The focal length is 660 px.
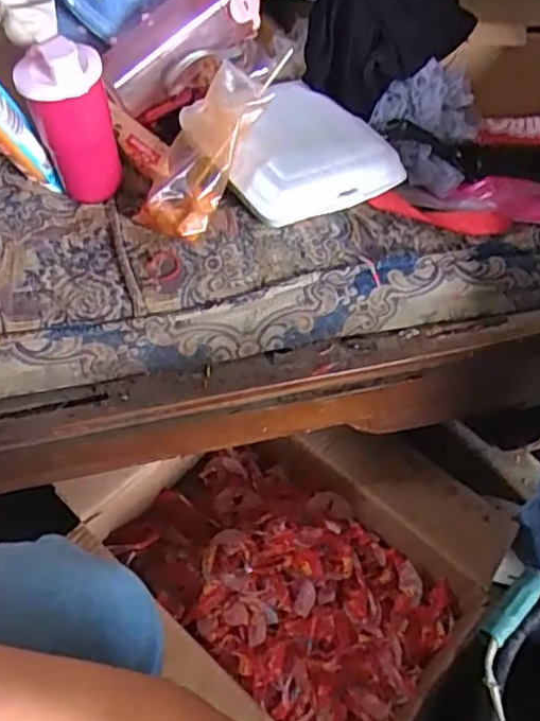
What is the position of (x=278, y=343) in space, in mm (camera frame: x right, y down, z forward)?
(7, -16, 607)

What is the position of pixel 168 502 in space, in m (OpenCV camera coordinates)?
(-0.119, 0.165, 0.765)

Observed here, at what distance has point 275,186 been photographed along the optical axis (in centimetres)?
60.1

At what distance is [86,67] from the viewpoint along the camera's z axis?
547mm

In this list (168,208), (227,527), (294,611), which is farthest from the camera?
(227,527)

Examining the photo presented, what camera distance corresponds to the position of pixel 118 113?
2.214 feet

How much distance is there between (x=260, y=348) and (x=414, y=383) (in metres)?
0.170

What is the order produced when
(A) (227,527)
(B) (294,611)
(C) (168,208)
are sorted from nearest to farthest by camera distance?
(C) (168,208)
(B) (294,611)
(A) (227,527)

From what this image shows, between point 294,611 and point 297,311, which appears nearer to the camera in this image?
point 297,311

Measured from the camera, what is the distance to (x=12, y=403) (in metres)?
0.540

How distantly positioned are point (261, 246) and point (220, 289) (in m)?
0.071

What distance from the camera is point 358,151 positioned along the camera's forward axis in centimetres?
63.7

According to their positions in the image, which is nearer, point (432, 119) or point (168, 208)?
point (168, 208)

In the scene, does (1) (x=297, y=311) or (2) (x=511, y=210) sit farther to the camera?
(2) (x=511, y=210)

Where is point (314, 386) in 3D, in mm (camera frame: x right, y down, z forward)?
(41, 24, 618)

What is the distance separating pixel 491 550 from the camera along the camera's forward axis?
28.74 inches

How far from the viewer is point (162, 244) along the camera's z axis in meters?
0.601

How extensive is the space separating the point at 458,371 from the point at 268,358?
0.204 meters

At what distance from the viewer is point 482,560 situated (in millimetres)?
714

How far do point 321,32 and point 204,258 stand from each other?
0.281 meters

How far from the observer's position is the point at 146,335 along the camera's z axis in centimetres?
55.7

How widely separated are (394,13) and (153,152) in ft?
0.908

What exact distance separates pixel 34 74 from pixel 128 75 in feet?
0.487
